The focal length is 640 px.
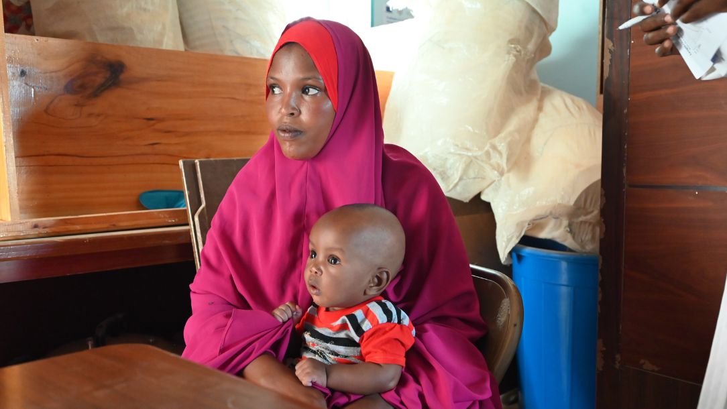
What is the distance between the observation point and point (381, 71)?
2.65m

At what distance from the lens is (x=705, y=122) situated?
145 cm

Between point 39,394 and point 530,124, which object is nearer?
point 39,394

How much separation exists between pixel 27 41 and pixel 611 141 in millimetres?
1619

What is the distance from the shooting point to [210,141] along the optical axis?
2.19m

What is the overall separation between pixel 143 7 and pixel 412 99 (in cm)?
101

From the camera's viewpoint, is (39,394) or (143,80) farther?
(143,80)

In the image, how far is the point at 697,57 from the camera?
135 centimetres

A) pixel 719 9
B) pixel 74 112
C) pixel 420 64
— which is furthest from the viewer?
pixel 420 64

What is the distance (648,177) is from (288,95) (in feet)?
2.99

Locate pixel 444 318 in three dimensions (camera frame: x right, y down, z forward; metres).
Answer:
(0.16, 0.23, 1.28)

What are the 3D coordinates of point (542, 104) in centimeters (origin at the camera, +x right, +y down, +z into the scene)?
(64, -36, 227)

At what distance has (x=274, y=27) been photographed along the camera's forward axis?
265 cm

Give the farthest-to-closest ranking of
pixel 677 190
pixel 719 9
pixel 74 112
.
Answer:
pixel 74 112, pixel 677 190, pixel 719 9

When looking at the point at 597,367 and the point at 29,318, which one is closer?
the point at 597,367

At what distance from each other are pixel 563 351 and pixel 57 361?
5.59 feet

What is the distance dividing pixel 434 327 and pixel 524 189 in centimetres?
101

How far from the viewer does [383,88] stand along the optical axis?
2.65 meters

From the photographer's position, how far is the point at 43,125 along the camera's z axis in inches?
72.7

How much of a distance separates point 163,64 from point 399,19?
1.66 m

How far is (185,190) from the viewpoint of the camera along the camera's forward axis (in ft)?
6.19

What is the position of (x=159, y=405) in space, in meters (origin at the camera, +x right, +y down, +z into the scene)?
(-0.17, 0.17, 0.52)

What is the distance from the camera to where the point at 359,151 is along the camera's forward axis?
135 centimetres
